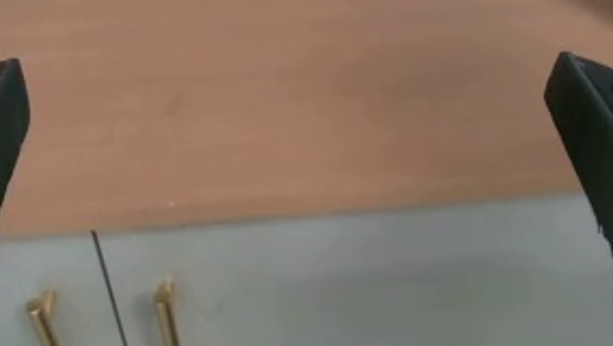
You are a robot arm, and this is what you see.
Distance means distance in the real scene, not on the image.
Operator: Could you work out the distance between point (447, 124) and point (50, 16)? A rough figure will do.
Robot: 0.32 metres
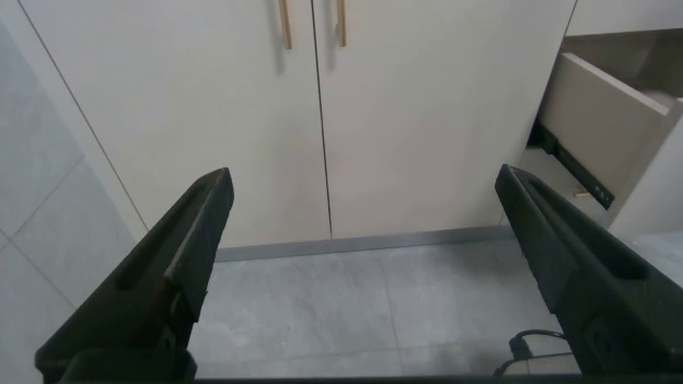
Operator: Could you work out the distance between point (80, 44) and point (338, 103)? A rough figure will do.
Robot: 0.40 metres
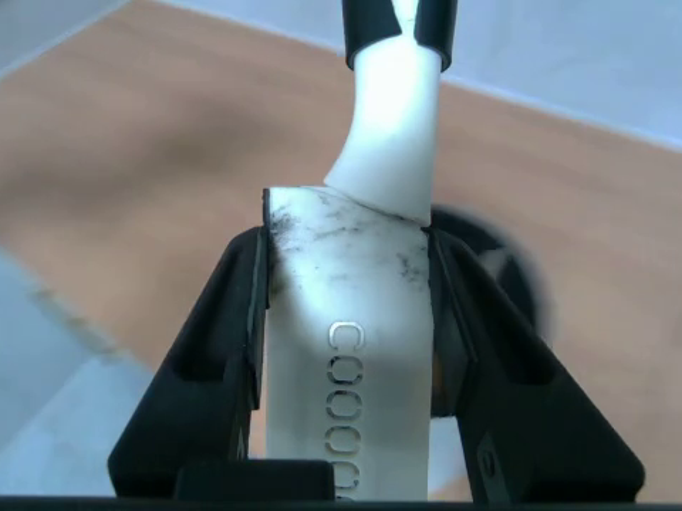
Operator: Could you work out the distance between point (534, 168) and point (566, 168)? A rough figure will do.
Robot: 0.04 metres
